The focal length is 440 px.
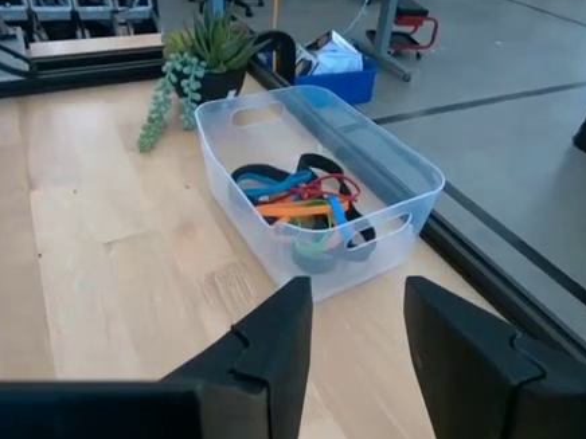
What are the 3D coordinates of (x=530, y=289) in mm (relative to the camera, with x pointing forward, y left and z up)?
(1454, -817, -241)

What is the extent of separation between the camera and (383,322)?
0.313m

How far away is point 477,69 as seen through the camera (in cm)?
301.7

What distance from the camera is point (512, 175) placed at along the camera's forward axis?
200.5cm

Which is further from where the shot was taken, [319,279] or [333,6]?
[333,6]

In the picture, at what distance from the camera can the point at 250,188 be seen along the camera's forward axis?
41.8 centimetres

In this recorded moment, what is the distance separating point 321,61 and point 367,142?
81.57 inches

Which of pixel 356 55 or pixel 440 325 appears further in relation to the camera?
pixel 356 55

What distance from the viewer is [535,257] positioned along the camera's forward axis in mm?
1581

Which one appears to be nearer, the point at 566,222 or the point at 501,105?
the point at 566,222

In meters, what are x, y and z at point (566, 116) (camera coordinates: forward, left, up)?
(2.519, -1.644, 0.622)

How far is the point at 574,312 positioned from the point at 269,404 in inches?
64.75

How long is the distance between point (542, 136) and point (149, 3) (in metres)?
2.118

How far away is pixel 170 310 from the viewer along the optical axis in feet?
1.031

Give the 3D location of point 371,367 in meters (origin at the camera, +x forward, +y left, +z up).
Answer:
(0.285, -0.052, -0.098)

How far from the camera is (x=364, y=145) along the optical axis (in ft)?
1.345

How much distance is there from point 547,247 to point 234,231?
1617 millimetres

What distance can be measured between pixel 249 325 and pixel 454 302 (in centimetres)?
4.1

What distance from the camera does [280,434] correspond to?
6.7 cm

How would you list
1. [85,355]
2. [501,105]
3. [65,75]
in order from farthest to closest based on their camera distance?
[501,105] > [65,75] > [85,355]

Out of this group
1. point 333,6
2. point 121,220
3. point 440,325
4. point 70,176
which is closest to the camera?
point 440,325

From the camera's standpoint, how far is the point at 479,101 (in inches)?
103.25

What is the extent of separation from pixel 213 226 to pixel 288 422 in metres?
0.323
